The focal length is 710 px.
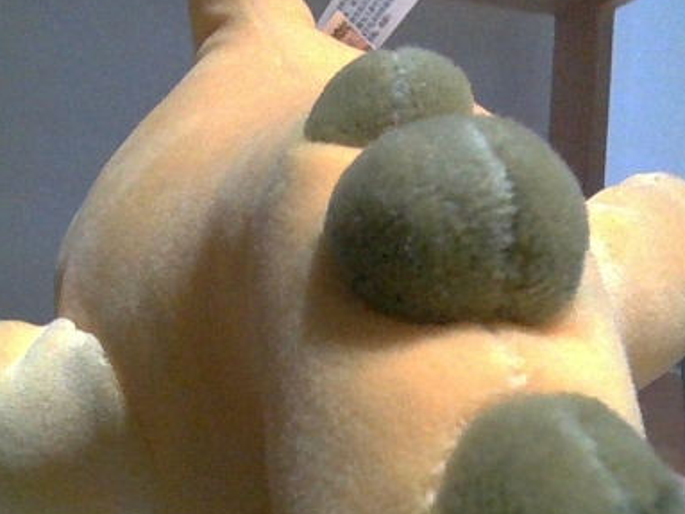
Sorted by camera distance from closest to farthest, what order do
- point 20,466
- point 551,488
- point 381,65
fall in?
point 551,488
point 381,65
point 20,466

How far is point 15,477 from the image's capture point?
134 mm

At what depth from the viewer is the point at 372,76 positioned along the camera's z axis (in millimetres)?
79

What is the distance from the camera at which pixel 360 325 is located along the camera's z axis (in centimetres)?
6.2

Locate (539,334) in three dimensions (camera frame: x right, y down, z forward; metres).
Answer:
(0.017, 0.007, 0.062)

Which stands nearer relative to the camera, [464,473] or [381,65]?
[464,473]

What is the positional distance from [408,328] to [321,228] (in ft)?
0.047

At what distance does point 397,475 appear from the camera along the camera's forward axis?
5.4 cm

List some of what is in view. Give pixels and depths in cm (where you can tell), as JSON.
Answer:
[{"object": "plush", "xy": [358, 411], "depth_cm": 5.8}, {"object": "white sewn label", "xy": [369, 4]}]

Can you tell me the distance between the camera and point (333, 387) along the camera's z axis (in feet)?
0.198

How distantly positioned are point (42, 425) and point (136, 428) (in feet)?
0.060

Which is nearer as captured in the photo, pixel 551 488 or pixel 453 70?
pixel 551 488

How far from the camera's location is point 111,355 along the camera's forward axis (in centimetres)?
13.8

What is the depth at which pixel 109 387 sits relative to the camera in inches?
5.32

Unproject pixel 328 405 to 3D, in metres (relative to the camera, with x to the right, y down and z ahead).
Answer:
(-0.001, 0.013, 0.060)

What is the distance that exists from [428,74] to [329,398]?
38 millimetres

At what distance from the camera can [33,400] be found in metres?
0.135
